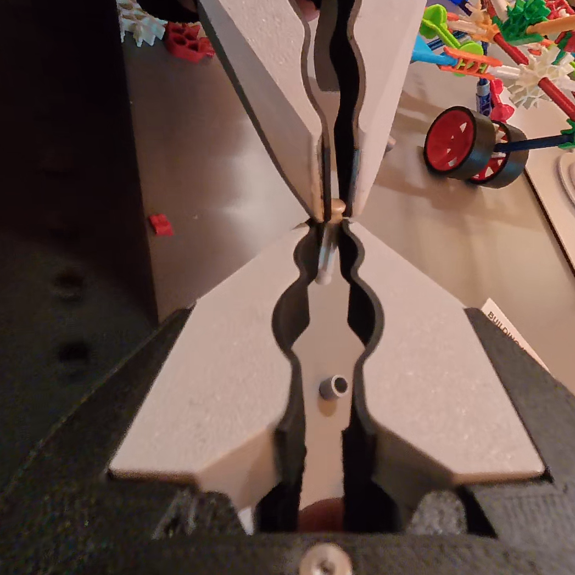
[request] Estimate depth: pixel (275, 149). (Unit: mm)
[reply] 120
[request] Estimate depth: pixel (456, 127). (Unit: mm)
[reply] 268
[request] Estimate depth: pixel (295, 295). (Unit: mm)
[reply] 101
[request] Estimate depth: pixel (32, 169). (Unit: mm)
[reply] 145
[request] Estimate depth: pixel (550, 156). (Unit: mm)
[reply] 371
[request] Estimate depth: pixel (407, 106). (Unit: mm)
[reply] 298
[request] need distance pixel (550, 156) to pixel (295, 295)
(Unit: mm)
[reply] 378
